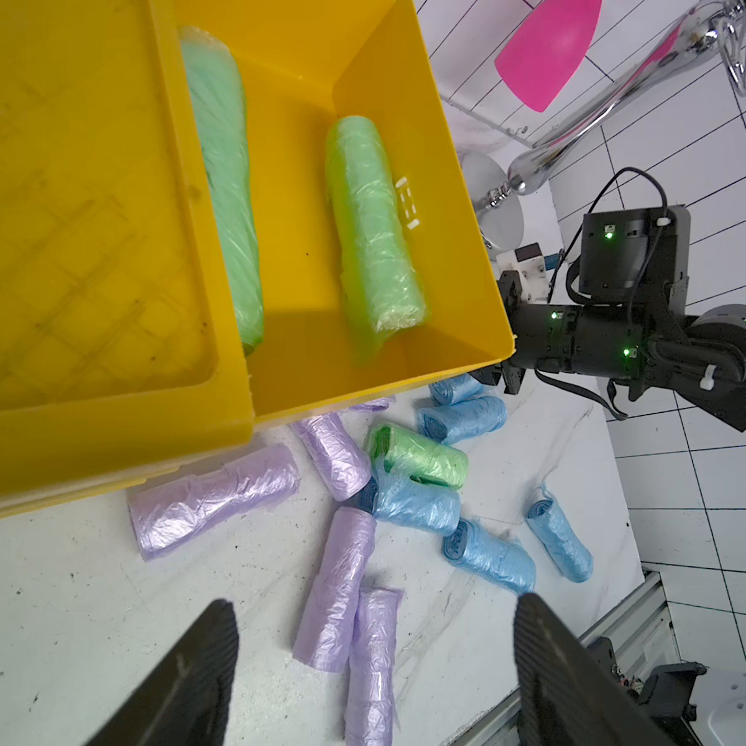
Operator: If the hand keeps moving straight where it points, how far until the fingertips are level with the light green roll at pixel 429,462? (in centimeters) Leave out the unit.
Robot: 25.8
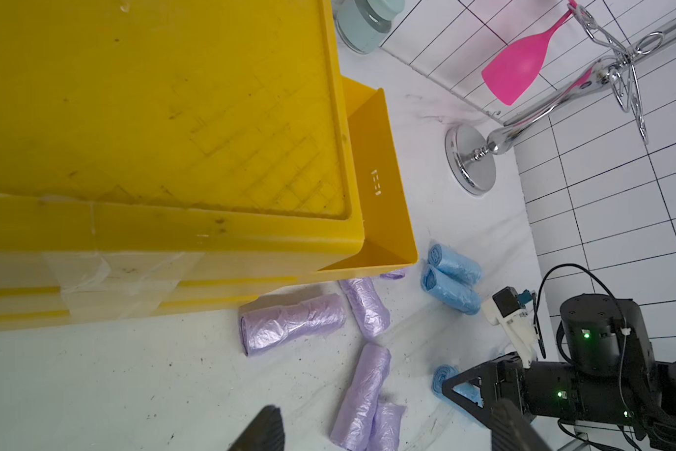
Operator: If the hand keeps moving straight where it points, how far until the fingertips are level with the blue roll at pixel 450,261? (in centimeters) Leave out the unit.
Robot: 38.7
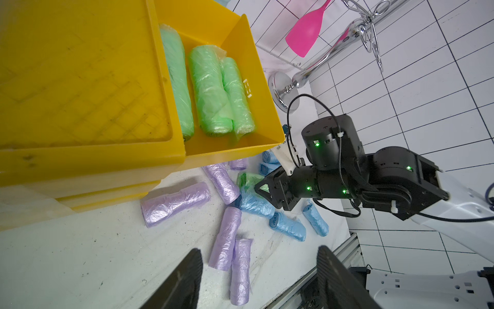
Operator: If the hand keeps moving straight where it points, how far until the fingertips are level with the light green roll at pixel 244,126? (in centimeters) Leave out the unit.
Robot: 16.3
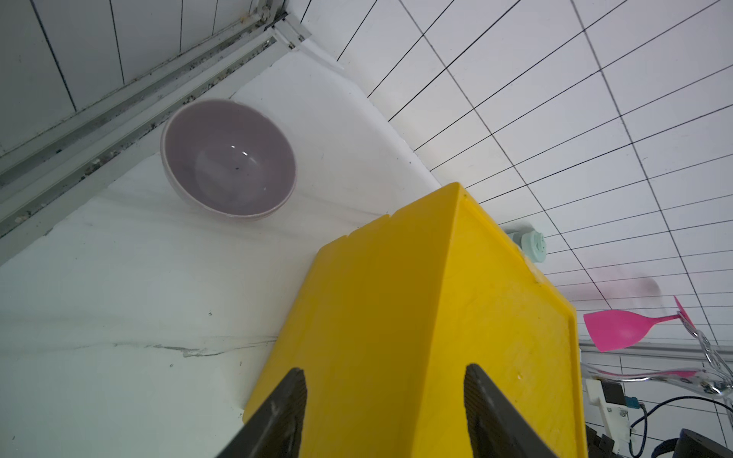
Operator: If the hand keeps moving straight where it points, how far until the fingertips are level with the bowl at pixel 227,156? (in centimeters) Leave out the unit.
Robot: 23.2
